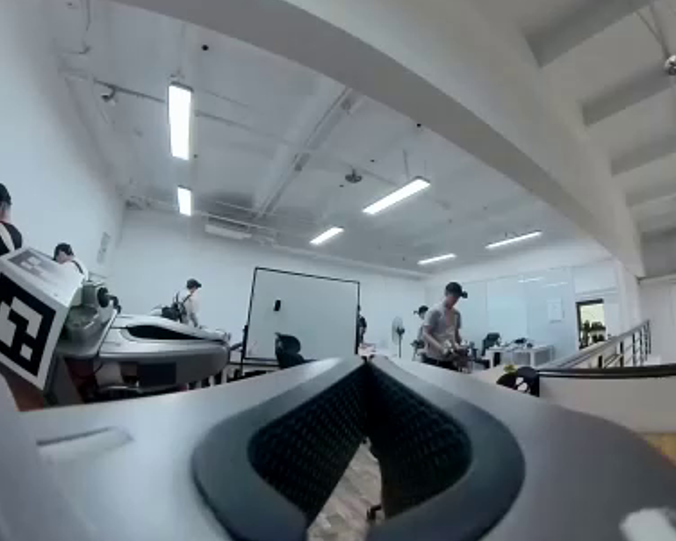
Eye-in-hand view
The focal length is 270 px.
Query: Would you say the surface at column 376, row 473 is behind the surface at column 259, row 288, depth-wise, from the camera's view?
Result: No.
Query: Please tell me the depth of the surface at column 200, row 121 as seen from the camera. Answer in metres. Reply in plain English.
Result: I'd estimate 2.99 m.
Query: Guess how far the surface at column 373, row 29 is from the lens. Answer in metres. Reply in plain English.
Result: The depth is 0.79 m.
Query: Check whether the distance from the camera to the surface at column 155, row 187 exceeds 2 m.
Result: Yes.
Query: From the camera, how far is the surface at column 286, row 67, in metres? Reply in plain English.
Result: 2.19 m.
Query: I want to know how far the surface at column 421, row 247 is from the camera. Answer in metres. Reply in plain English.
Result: I'd say 6.49 m.
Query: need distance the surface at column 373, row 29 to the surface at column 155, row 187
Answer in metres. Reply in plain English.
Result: ~5.31 m
